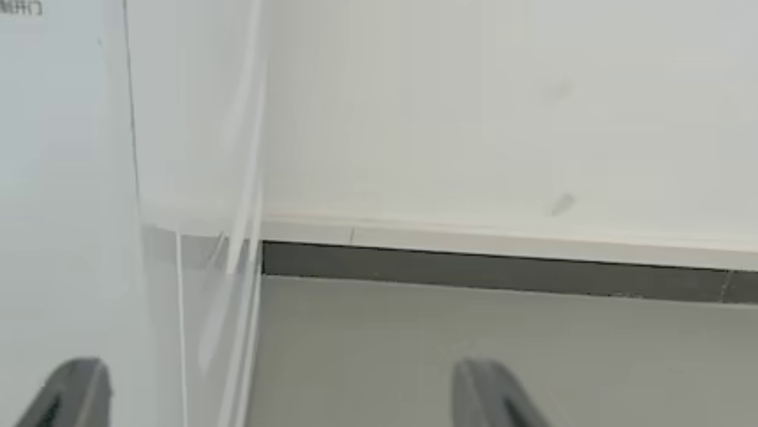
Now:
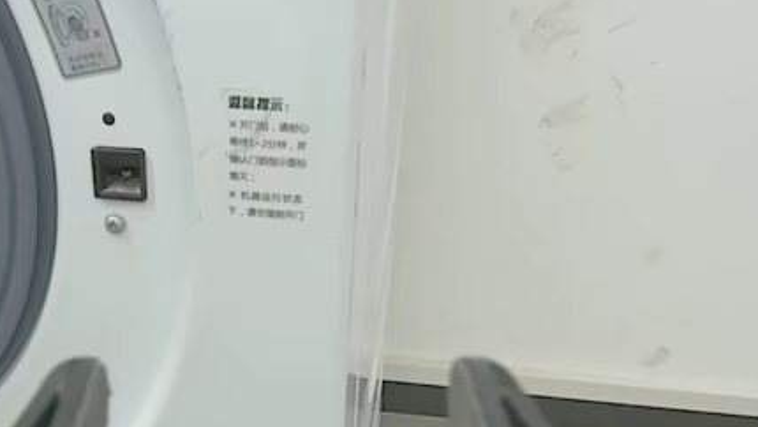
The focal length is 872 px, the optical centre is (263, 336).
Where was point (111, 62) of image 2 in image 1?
out of view
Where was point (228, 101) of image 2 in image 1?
out of view
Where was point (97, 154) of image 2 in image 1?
out of view
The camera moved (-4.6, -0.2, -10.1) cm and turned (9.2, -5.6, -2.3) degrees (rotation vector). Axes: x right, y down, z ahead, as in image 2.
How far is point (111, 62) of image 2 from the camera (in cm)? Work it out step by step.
In image 1: out of view, so can't triangulate
Depth: about 33.8 cm
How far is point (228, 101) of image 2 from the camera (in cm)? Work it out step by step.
In image 1: out of view, so can't triangulate
Depth: about 31.6 cm
